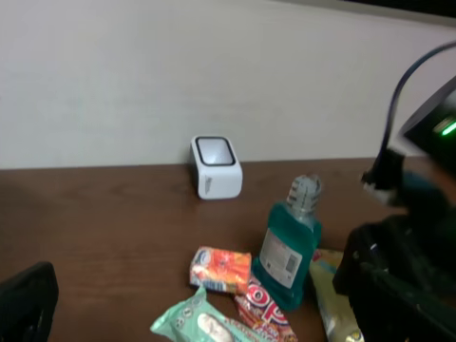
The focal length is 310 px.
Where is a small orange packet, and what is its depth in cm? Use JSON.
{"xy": [219, 270], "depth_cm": 38.0}
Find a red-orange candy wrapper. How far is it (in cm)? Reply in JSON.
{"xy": [261, 314], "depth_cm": 36.7}
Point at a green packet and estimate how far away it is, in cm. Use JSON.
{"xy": [192, 322], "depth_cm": 32.8}
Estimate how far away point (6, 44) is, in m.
0.516
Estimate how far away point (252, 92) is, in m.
0.685
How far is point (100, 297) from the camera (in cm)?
38.2
